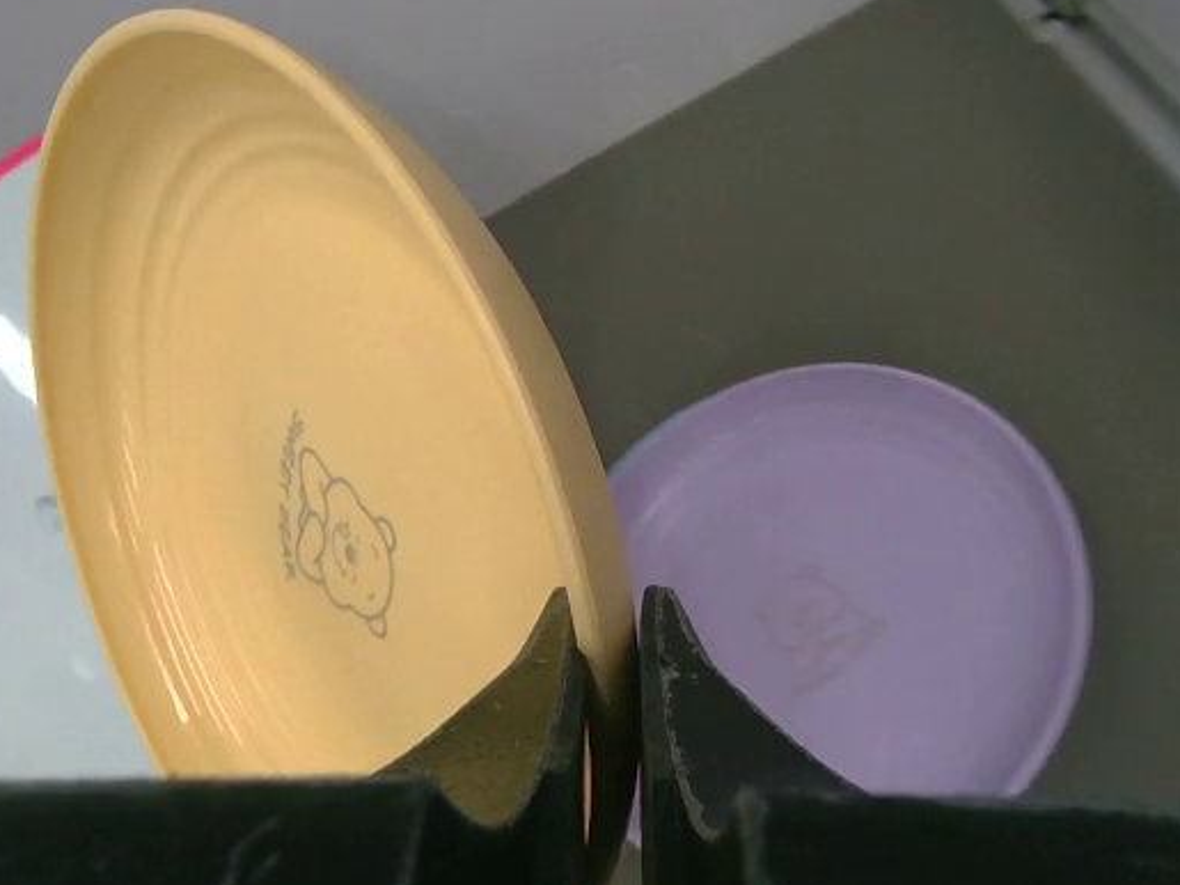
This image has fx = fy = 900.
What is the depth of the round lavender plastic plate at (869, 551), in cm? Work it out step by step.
Actual span ≈ 18.0 cm
Edges: (711, 397), (1057, 734)
Span in pixels = √((1057 − 711)² + (734 − 397)²) = 483 px
Distance from the camera = focal length × actual span / span in pixels = 900 × 18.0 / 483 = 33.5 cm
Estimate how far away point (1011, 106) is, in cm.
41.3
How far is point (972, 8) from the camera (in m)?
0.448
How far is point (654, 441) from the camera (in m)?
0.377
